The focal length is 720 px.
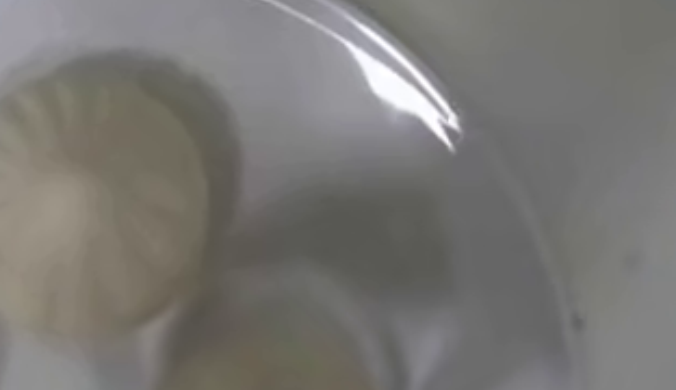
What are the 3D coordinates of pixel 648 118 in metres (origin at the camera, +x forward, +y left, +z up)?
(0.285, -0.113, 0.027)

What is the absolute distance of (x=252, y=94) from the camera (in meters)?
0.242

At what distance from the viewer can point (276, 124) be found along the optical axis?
24.4cm

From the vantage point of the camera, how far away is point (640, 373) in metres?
0.267

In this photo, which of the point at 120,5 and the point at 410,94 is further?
the point at 410,94

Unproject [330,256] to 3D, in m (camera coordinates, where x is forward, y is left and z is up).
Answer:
(0.245, 0.003, -0.021)

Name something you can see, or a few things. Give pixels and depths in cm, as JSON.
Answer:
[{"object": "plate", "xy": [414, 196], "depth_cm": 25.2}]

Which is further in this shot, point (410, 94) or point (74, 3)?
point (410, 94)

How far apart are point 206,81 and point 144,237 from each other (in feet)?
0.192

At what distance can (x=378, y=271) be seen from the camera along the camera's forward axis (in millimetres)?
248

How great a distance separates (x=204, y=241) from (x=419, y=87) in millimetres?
89

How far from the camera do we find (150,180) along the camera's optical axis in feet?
0.706

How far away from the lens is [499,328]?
254 mm

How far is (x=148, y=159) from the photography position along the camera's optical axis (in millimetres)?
217

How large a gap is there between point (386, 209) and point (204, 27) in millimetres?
85

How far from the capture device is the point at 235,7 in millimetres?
236

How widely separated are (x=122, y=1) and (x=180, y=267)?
86mm

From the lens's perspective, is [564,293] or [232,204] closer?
[232,204]
